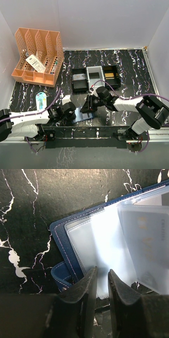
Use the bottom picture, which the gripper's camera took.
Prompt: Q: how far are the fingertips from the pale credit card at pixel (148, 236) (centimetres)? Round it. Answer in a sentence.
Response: The gap from the gripper tips to the pale credit card at pixel (148, 236) is around 6cm.

